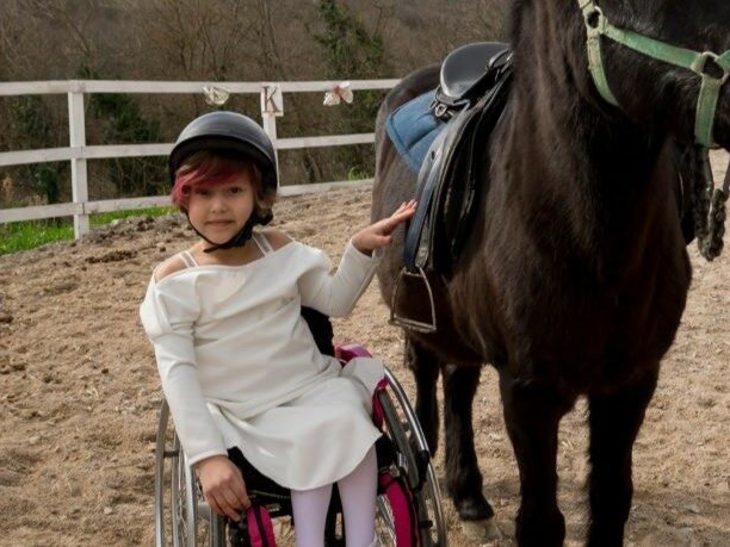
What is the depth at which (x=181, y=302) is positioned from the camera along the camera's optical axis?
94.2 inches

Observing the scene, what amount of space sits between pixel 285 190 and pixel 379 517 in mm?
8104

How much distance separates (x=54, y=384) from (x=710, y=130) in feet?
13.6

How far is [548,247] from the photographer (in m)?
2.26

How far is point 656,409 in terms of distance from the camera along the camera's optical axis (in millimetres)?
4494

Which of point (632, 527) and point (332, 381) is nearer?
point (332, 381)

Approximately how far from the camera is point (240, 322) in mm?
2477

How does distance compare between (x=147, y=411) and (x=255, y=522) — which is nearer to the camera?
(x=255, y=522)

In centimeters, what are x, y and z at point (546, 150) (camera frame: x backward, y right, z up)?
(-221, 43, 29)

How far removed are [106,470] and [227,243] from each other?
1.85m

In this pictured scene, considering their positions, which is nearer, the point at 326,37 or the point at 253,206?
the point at 253,206

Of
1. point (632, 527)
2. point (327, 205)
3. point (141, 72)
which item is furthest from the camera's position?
point (141, 72)

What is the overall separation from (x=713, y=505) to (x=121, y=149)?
737 centimetres

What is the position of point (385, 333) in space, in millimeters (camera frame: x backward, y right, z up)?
(-5641, 125, -357)

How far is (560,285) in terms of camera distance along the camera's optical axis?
2260 mm

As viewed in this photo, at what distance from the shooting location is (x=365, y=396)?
2510 millimetres

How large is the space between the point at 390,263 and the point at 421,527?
4.08 ft

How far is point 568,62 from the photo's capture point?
79.0 inches

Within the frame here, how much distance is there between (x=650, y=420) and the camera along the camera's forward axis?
14.4 feet

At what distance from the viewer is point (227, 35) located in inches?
745

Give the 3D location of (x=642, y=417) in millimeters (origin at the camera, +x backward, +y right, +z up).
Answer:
(-2653, 780, -406)

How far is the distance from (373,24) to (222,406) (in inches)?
796

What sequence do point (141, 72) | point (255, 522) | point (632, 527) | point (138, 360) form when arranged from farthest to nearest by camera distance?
point (141, 72) > point (138, 360) > point (632, 527) > point (255, 522)
